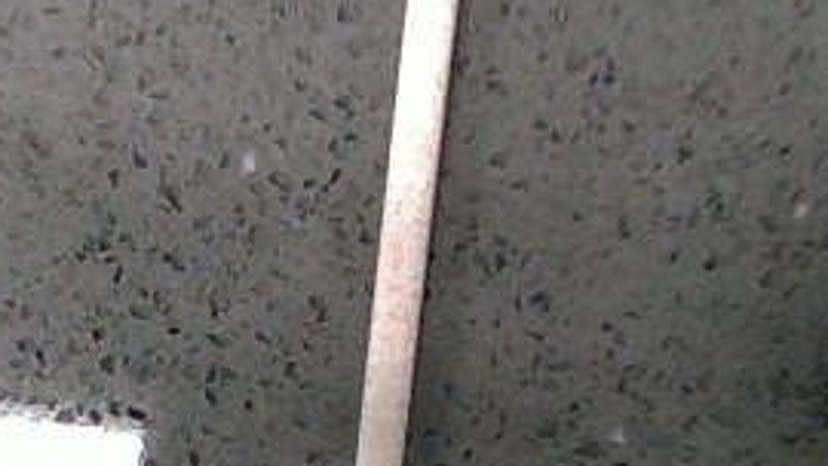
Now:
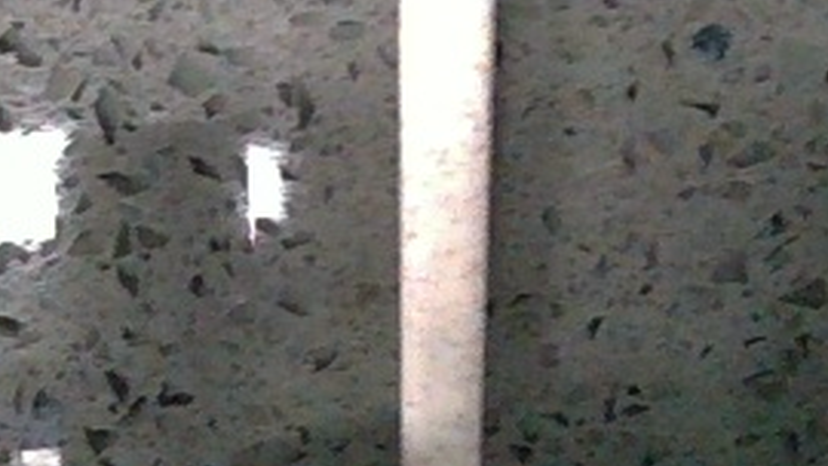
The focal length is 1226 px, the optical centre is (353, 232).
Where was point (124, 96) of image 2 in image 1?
[227, 290]
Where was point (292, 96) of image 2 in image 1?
[315, 300]
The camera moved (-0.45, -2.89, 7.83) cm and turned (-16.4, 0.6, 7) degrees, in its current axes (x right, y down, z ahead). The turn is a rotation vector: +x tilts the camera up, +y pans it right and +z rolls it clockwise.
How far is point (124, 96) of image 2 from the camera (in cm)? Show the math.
In image 1: (227, 290)
Lens distortion: small
Without the rotation = (227, 290) rotated by (16.4, -0.6, -7) degrees = (197, -49)
Parallax in y = -49 - 96 = -145 px
Pixels from centre = -49 - 232 = -281 px
Depth = (focal length * move down - pixels from centre * move ahead) / parallax = (1226 * (-2.89) - (-281) * 7.83) / (-145) = (-3543.14 - (-2200.23)) / (-145) = -1342.91 / (-145) = 9.3 cm
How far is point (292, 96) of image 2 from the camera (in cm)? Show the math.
In image 1: (315, 300)
Lens distortion: small
Without the rotation = (315, 300) rotated by (16.4, -0.6, -7) degrees = (288, -50)
Parallax in y = -50 - 96 = -146 px
Pixels from centre = -50 - 232 = -282 px
Depth = (focal length * move down - pixels from centre * move ahead) / parallax = (1226 * (-2.89) - (-282) * 7.83) / (-146) = (-3543.14 - (-2208.06)) / (-146) = -1335.08 / (-146) = 9.1 cm
